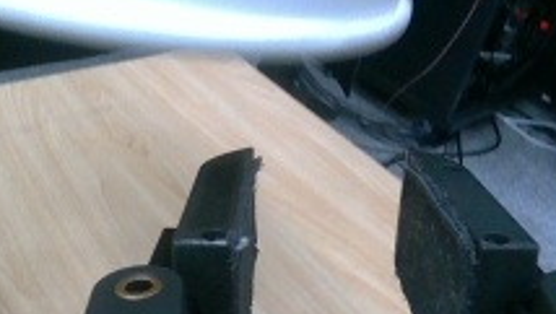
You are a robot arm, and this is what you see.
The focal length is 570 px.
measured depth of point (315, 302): 0.404 m
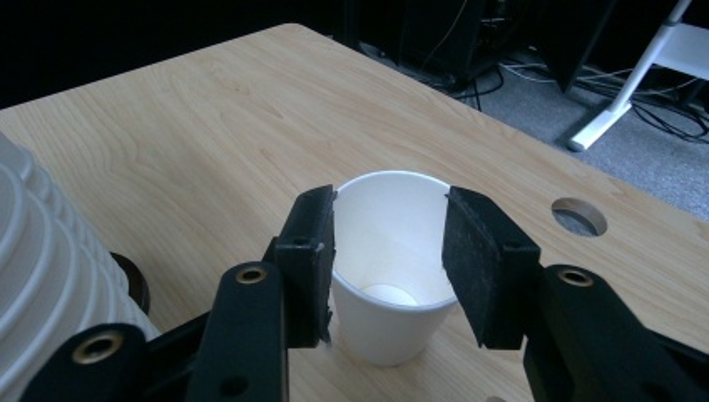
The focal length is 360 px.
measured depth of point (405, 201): 0.223 m
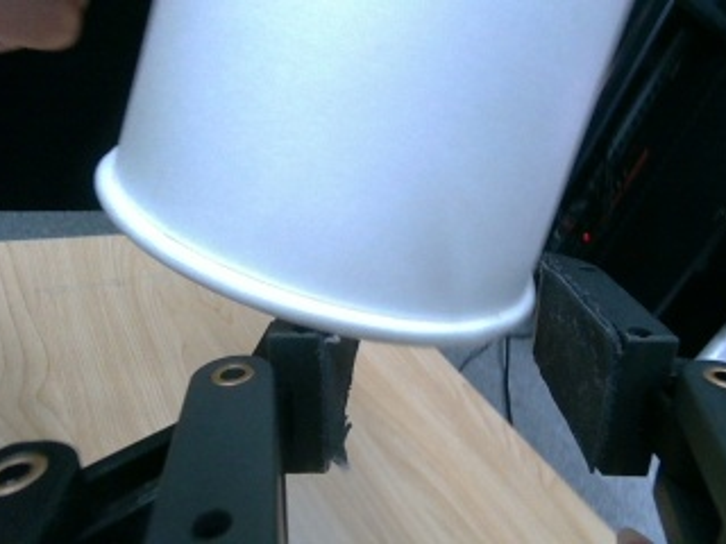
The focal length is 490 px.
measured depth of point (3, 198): 1.138 m
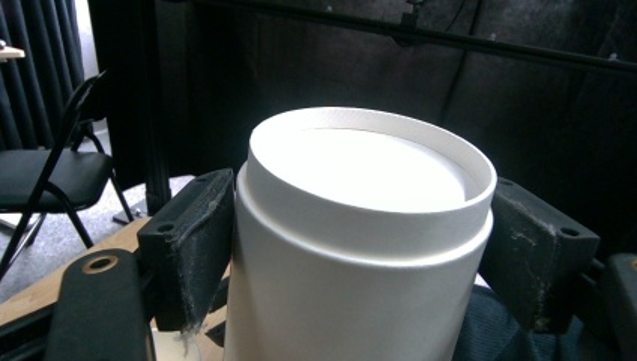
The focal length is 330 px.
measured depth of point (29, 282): 1.191 m
